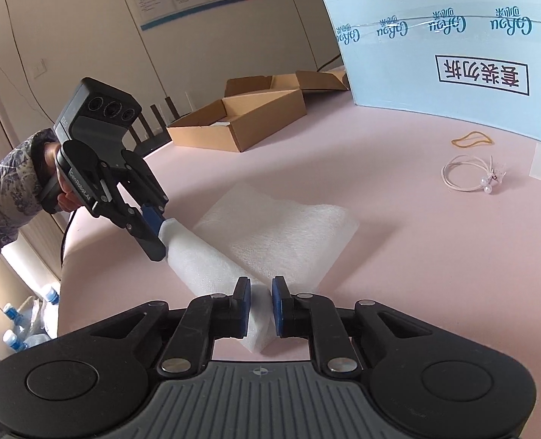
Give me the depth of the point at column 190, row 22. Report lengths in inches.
54.7
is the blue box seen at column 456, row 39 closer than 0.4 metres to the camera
Yes
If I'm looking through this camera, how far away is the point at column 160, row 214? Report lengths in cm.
26.9
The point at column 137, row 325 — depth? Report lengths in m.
0.073
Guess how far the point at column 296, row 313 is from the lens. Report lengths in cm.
9.9
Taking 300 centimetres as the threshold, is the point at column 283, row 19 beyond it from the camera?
No
